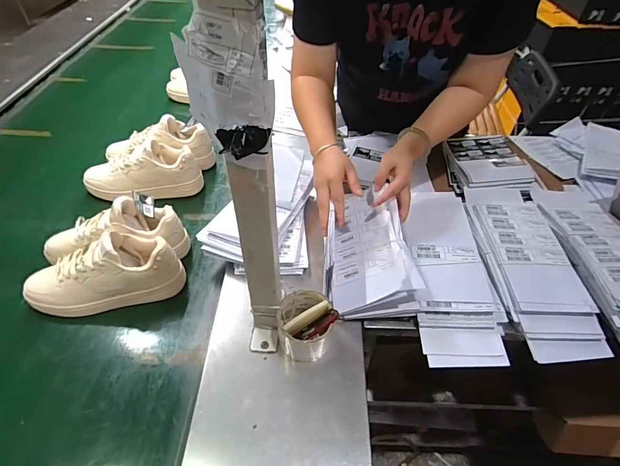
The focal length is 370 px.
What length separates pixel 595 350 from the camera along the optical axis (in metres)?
0.577

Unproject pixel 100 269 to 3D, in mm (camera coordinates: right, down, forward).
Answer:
(-331, 57, 585)

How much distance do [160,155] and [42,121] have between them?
49.3cm

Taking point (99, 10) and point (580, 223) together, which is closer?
point (580, 223)

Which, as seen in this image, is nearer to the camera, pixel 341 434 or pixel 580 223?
pixel 341 434

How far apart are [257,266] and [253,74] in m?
0.245

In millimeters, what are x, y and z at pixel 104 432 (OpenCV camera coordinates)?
(-280, 271, 505)

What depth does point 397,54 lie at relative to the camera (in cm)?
68.8

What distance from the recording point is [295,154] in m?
0.684

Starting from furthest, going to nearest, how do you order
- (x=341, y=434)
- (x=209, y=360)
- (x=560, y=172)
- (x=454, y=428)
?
(x=454, y=428) → (x=560, y=172) → (x=209, y=360) → (x=341, y=434)

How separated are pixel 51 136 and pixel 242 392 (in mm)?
918

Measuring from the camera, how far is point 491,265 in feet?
2.173

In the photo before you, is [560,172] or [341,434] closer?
[341,434]

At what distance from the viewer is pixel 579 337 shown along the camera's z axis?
0.577 m

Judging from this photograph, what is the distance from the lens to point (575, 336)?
57.8 centimetres

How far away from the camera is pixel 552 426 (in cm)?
73.3

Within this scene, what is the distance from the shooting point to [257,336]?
1.884ft

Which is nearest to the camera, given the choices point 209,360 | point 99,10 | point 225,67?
point 225,67

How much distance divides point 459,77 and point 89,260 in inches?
28.76

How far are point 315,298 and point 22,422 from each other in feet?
1.431

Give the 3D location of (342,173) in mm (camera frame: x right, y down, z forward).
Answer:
(53, -98, 610)

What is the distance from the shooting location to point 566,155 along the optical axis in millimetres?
929

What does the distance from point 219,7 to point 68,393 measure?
562 millimetres
